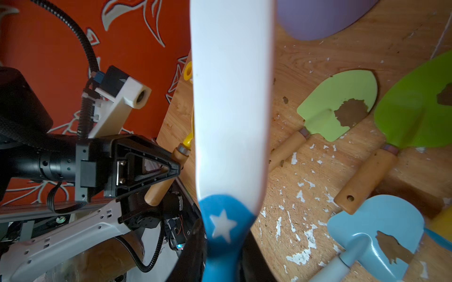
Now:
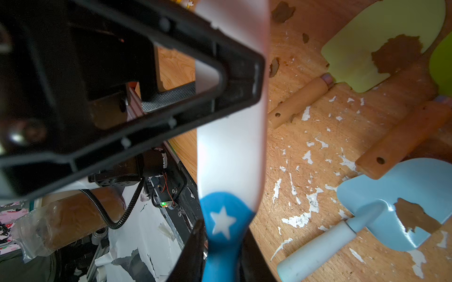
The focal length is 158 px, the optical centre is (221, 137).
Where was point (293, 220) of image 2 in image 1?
[296, 257]
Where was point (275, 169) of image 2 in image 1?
[275, 208]
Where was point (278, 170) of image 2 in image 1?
[278, 209]
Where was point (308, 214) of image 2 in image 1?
[308, 251]
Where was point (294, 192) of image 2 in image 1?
[293, 229]
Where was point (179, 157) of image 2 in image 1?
[193, 199]
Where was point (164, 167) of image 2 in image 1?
[180, 209]
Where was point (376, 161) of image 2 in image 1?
[347, 199]
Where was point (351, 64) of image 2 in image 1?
[320, 120]
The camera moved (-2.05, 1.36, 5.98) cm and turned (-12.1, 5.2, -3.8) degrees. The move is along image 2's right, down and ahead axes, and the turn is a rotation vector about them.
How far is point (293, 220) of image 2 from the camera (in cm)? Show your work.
Match in image 1: (296, 257)
Lens distortion: small, but non-square pixels can throw off triangulation
Depth by eye: about 22.4 cm
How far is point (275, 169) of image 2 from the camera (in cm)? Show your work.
Match in image 1: (275, 208)
Lens distortion: small, but non-square pixels can throw off triangulation
Depth by eye: about 24.3 cm
